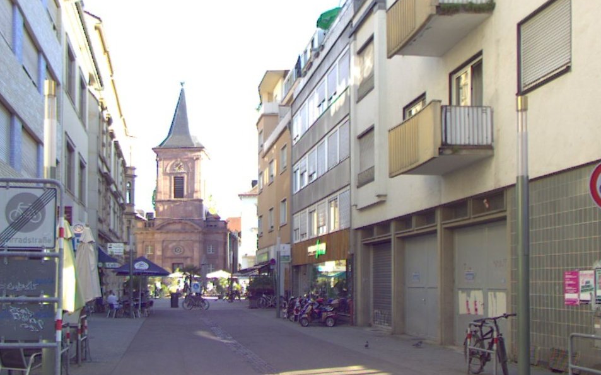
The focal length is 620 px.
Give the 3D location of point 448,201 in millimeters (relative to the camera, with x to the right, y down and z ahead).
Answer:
(3993, 424, 17599)

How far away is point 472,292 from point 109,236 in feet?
105

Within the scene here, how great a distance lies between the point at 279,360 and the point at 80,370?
13.4ft

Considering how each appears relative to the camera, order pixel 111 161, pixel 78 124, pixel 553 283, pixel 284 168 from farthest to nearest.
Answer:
pixel 111 161
pixel 284 168
pixel 78 124
pixel 553 283

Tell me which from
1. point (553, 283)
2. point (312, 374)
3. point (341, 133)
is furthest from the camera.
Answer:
point (341, 133)

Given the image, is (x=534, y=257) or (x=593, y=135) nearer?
(x=593, y=135)

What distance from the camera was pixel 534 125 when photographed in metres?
13.2

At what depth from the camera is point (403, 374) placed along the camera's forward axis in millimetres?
10758

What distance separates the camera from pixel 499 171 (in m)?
14.3

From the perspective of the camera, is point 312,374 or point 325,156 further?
point 325,156

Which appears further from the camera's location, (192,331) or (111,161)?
(111,161)

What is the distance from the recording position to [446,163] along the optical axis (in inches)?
648

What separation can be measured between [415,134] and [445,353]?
4939 millimetres

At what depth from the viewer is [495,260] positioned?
15274mm

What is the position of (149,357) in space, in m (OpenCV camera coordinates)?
(-3.13, 3.38, 12.39)

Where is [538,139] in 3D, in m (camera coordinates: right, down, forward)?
(4.60, -0.85, 12.99)

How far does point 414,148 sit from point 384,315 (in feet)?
29.8

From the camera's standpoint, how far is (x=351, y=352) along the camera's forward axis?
46.0ft

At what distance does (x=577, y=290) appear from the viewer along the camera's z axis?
11.6 meters

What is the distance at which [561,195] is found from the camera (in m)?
12.3

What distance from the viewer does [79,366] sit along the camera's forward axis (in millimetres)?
10568

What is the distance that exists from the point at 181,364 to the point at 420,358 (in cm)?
511

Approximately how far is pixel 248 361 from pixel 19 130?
9700 millimetres
